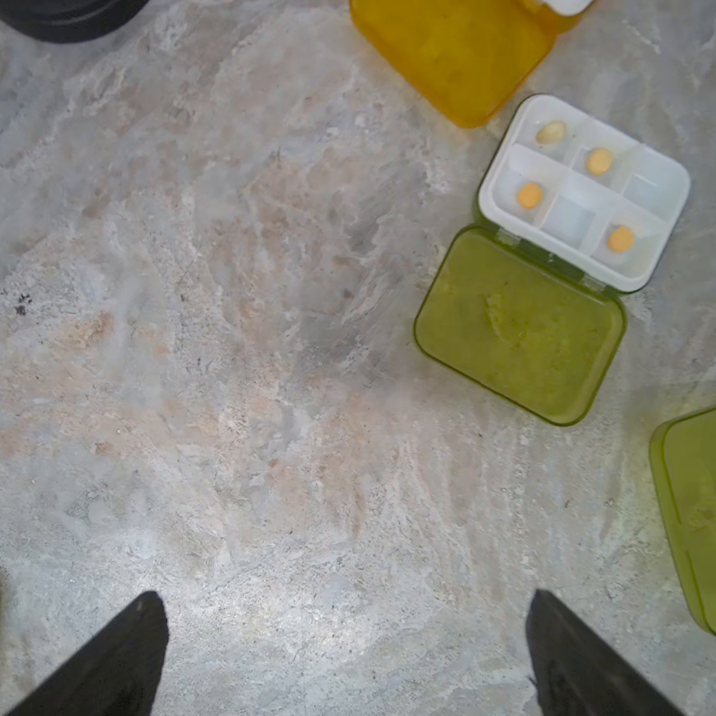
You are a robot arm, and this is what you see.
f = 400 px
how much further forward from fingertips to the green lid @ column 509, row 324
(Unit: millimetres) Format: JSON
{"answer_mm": 146}
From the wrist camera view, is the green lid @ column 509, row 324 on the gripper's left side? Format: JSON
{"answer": false}
